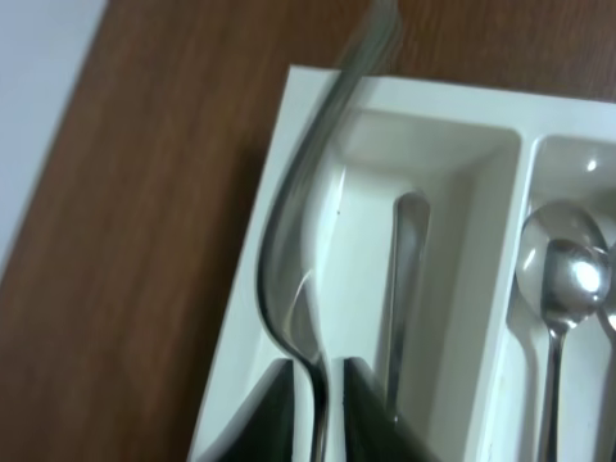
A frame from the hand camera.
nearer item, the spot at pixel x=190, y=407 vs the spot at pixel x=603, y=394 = The spot at pixel x=603, y=394
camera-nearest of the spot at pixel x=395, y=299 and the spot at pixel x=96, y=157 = The spot at pixel x=395, y=299
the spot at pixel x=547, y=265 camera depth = 210 mm
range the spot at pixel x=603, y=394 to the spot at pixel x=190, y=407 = 227 mm
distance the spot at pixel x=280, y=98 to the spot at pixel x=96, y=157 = 144 mm
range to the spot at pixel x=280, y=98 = 279 mm
